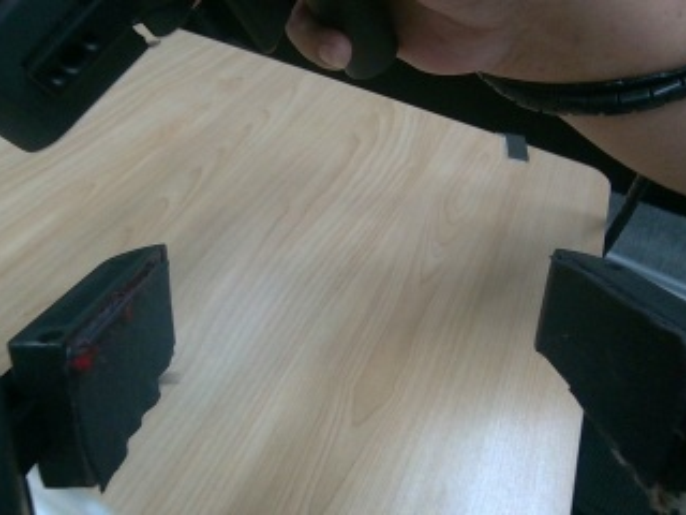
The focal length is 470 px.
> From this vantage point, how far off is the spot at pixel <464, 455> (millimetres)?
about 277 mm
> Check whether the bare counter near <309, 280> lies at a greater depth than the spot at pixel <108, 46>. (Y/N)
Y
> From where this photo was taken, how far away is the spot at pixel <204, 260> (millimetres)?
about 349 mm
